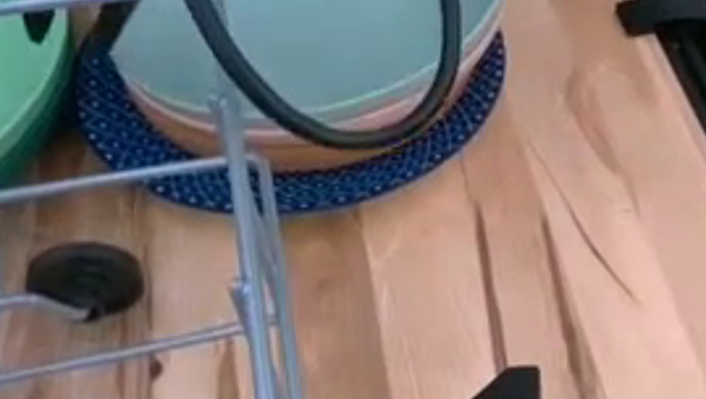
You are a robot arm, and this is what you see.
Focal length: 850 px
The image puts point (171, 384) at a depth of 36.7 centimetres.
The actual distance between point (581, 143) and point (51, 45) is close to 25.9 centimetres.
Between point (51, 45) and point (502, 269), the more distant from the lens is point (51, 45).
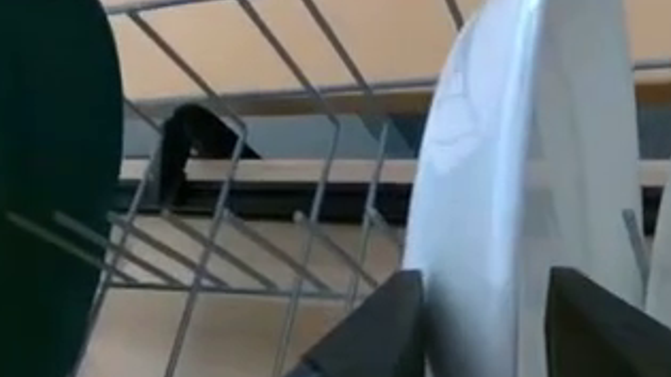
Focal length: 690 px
The image puts point (107, 116) at a depth of 36.0 centimetres.
The actual distance between point (188, 160) and point (284, 139) is close to 7.0 centimetres.
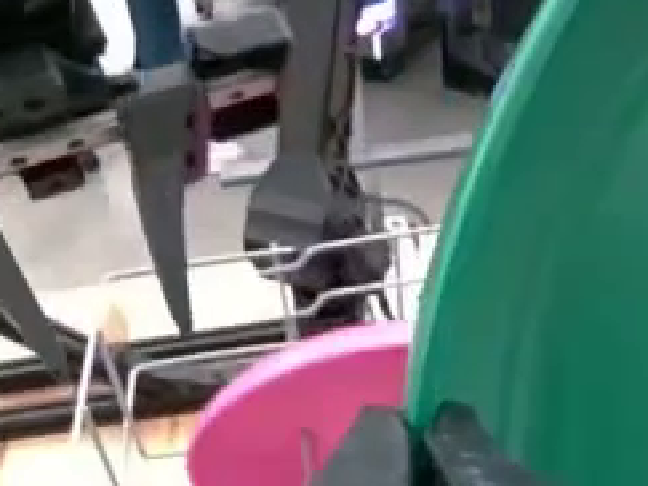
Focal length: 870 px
The image puts point (193, 377) at a depth of 66.2 centimetres.
The actual distance between point (193, 377) and point (4, 401) is close to 15.4 centimetres.
